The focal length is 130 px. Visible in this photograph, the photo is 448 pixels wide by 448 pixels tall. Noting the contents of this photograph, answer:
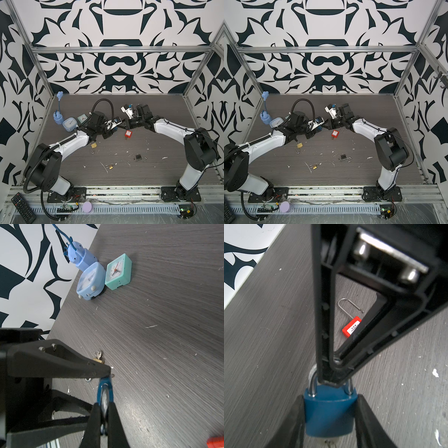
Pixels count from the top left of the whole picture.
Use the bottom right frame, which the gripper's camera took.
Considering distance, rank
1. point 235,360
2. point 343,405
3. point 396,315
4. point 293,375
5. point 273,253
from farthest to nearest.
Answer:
1. point 273,253
2. point 235,360
3. point 293,375
4. point 343,405
5. point 396,315

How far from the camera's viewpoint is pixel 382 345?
68 mm

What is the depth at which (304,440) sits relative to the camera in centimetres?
20.0

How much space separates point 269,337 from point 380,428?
11.23 inches

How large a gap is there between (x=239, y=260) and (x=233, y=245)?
39mm

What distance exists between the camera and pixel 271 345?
275mm

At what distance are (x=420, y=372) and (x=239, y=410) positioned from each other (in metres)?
0.331

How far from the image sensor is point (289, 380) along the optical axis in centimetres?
23.9

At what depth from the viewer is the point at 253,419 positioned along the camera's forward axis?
0.228m

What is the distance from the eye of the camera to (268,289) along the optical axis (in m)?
0.341

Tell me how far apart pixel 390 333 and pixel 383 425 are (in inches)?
7.06

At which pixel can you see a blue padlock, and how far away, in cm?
(329, 414), 8.7 cm

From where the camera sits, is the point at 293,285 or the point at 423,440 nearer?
the point at 423,440

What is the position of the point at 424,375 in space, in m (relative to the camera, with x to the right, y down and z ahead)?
(0.133, 0.055, 0.200)

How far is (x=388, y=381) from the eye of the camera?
0.677 feet

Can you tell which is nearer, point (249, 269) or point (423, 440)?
point (423, 440)

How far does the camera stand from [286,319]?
291 mm

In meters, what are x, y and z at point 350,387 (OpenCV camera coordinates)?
(0.010, 0.034, 0.090)
